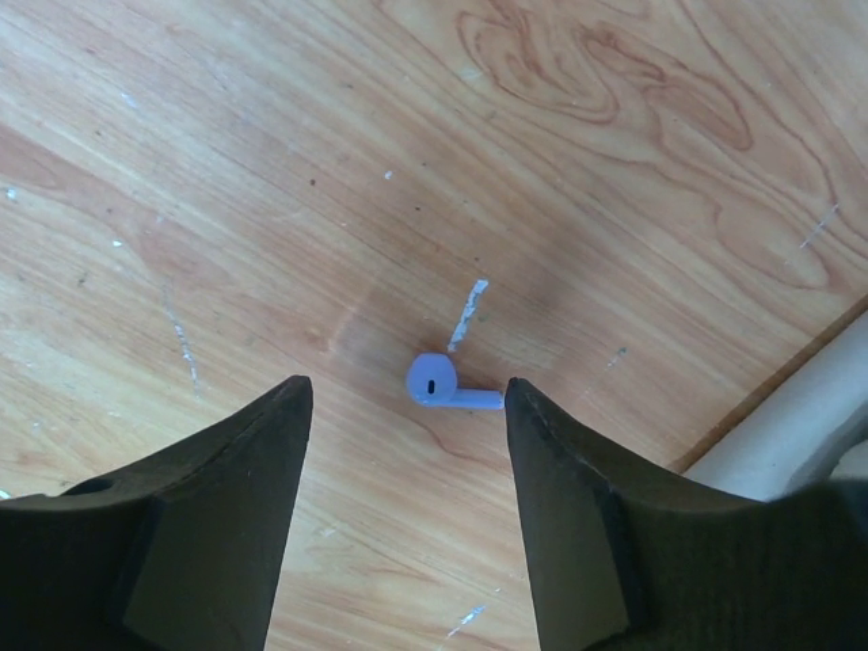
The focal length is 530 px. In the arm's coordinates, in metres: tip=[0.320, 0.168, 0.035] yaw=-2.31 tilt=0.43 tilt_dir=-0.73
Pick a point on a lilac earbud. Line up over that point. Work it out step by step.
Lilac earbud: pixel (431, 379)
Going straight down, the gripper lands at: (410, 356)
Error right in the picture ≈ 0.007 m
Error up in the picture ≈ -0.006 m
Picture right, in the arm's axes = (cos(yaw), sin(yaw)) = (cos(-2.31), sin(-2.31)) = (-0.674, -0.739)
Picture up, in the arm's axes = (-sin(yaw), cos(yaw)) = (0.739, -0.674)
Move = error right × picture right + error up × picture up = 0.007 × (-0.674, -0.739) + (-0.006) × (0.739, -0.674) = (-0.009, -0.001) m
Goal = tip + move = (0.320, 0.168) + (-0.009, -0.001) = (0.311, 0.167) m
Length of the move = √((-0.009)² + (-0.001)²) = 0.009 m
Lined up already (within 0.02 m)? 0.009 < 0.02, so yes
